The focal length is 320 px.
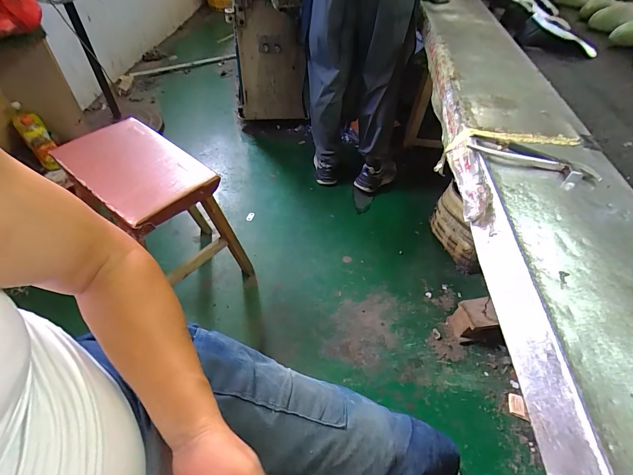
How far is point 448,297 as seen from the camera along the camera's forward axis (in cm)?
117.4

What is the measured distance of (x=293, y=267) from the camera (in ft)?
3.914

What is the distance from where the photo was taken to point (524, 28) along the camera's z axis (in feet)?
3.602

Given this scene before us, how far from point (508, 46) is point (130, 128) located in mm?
1023

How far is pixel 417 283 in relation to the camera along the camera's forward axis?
1184 mm

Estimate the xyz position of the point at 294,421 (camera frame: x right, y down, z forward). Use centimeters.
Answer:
(-2.8, 23.1, 40.6)

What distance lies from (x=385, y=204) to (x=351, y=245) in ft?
1.010

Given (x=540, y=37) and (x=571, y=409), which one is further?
(x=540, y=37)

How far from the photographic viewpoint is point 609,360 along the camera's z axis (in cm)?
32.5

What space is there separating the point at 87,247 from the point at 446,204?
1215mm

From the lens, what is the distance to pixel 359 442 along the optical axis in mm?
417

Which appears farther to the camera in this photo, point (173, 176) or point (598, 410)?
point (173, 176)

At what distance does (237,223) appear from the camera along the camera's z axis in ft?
4.350

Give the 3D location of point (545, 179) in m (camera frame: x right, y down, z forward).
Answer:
(0.367, -0.094, 0.528)

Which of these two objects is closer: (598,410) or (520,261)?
(598,410)

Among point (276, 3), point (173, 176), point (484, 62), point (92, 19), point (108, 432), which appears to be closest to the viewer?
point (108, 432)

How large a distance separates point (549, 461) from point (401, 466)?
0.640 feet

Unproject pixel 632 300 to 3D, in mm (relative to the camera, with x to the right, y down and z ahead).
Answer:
(355, 70, 372)

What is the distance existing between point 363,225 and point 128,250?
1125 mm

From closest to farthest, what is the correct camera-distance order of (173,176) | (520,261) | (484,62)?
1. (520,261)
2. (173,176)
3. (484,62)

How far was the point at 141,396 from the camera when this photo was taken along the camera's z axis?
32.8cm

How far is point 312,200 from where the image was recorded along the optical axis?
1.418 m

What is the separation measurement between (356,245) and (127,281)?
1035 millimetres
